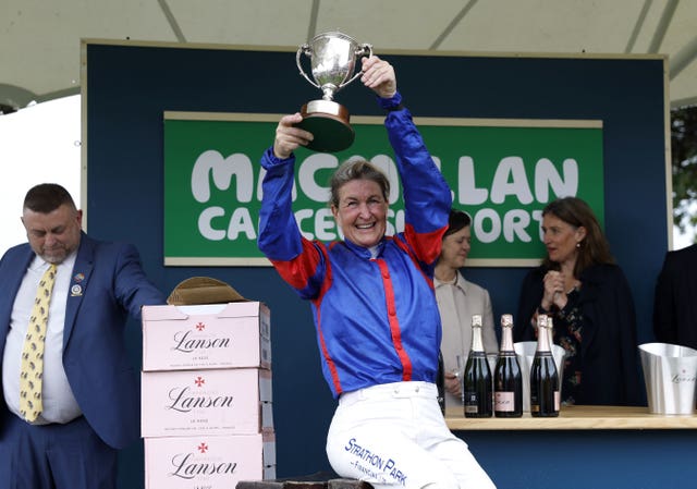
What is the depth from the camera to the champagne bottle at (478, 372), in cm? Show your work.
Edges: (478, 315), (478, 418)
Real size across the line of sight ≈ 35.9 cm
Apparent size = 418 − 315 = 103 px
Focal length ≈ 1030 px
Depth = focal length × real size / apparent size = 1030 × 35.9 / 103 = 359.0 cm
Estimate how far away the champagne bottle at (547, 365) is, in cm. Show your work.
Edges: (545, 314), (545, 417)
Real size across the line of sight ≈ 36.4 cm
Apparent size = 417 − 314 = 103 px
Depth = focal length × real size / apparent size = 1030 × 36.4 / 103 = 364.0 cm
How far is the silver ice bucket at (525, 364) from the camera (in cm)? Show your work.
Edges: (529, 341), (529, 414)
Real size across the line of sight ≈ 26.7 cm
Apparent size = 414 − 341 = 73 px
Depth = focal length × real size / apparent size = 1030 × 26.7 / 73 = 376.7 cm
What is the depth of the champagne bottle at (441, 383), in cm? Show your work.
Edges: (439, 352), (441, 411)
Real size across the line of sight ≈ 21.0 cm
Apparent size = √((441 − 439)² + (411 − 352)²) = 59 px
Depth = focal length × real size / apparent size = 1030 × 21.0 / 59 = 366.6 cm
